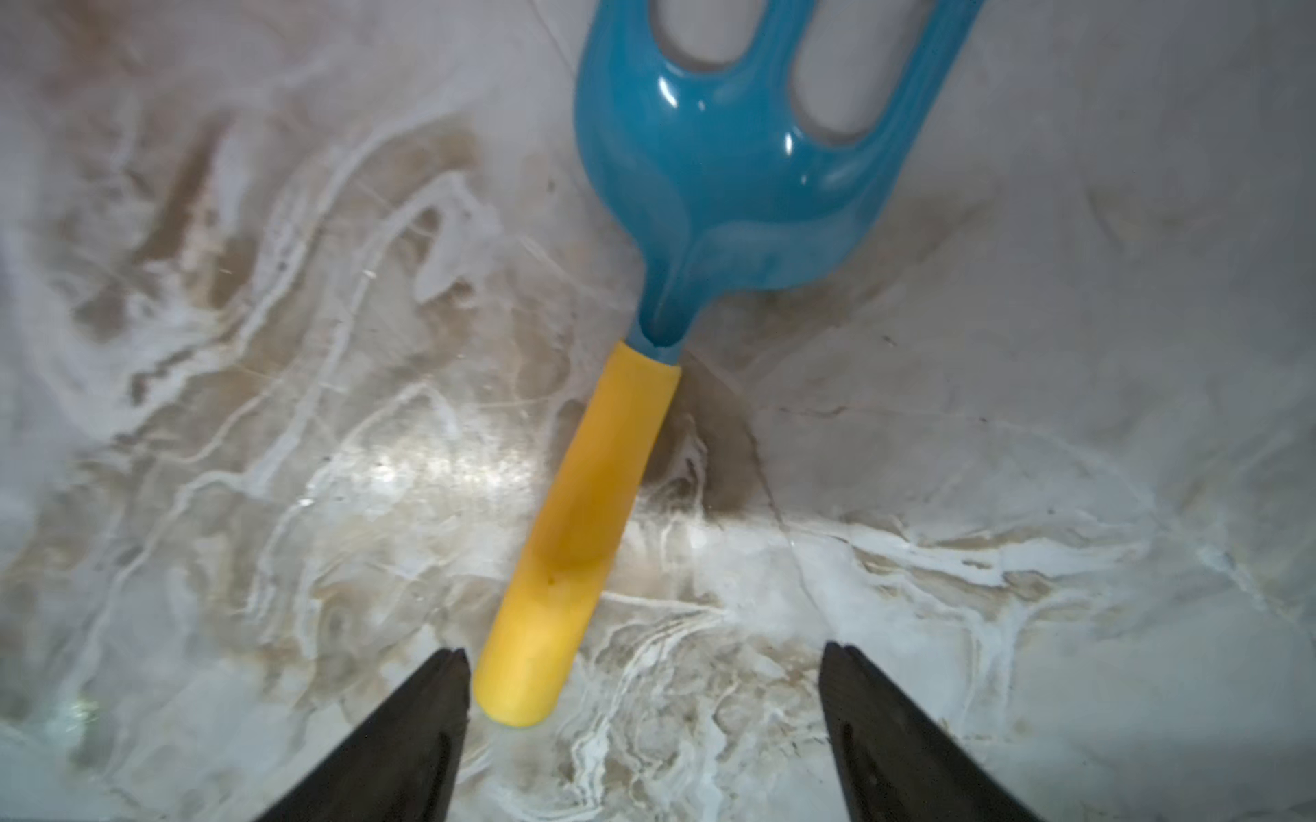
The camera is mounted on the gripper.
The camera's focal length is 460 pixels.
The picture puts the yellow handle at pixel <577, 542> at a depth of 109 mm.
In real life, the yellow handle at pixel <577, 542> is about 95 mm long.
Measured across, the yellow handle at pixel <577, 542> comes to 21 mm.
